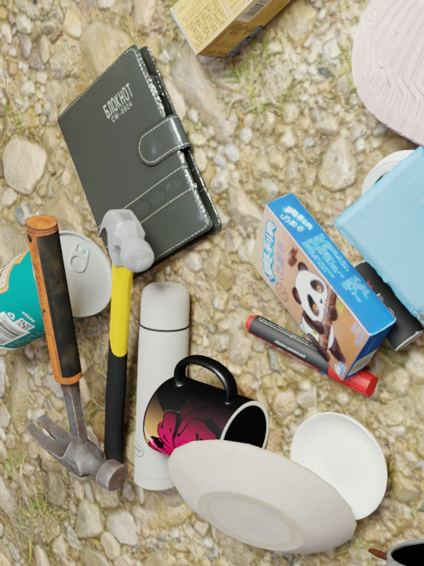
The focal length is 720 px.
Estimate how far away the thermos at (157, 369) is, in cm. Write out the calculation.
Opposite edges: (167, 281), (154, 490)
True span across the line of sight: about 22.7 cm
Span in the image = sqrt((167 - 154)^2 + (490 - 281)^2) = 209 px
Depth = focal length * true span / span in the image = 720 * 22.7 / 209 = 78.2 cm
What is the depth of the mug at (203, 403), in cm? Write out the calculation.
Opposite edges: (143, 417), (267, 416)
True span across the line of sight: about 12.5 cm
Span in the image = sqrt((267 - 143)^2 + (417 - 416)^2) = 124 px
Depth = focal length * true span / span in the image = 720 * 12.5 / 124 = 72.6 cm
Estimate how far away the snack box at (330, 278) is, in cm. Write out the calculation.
Opposite edges: (262, 214), (374, 354)
True span across the line of sight: about 15.9 cm
Span in the image = sqrt((374 - 262)^2 + (354 - 214)^2) = 179 px
Depth = focal length * true span / span in the image = 720 * 15.9 / 179 = 64.0 cm
